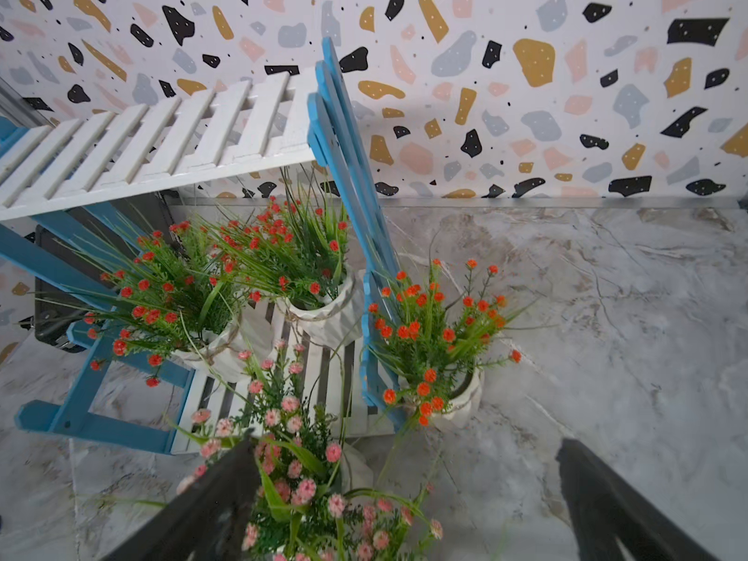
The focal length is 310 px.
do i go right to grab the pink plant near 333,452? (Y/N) N
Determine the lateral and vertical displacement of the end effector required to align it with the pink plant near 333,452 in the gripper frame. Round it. The gripper should go 5 cm to the left and 11 cm down.
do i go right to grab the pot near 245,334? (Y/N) N
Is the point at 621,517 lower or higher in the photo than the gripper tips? In the photo, the point at 621,517 appears lower than the gripper tips.
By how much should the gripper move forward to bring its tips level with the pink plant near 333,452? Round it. The pink plant near 333,452 is 8 cm ahead.
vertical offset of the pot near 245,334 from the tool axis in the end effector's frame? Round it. The TCP, moving up or down in the tool frame to center on the pot near 245,334, needs to go 13 cm down.
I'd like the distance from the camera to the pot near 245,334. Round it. Approximately 37 cm.
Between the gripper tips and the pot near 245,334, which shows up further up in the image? The pot near 245,334 is further up in the image.
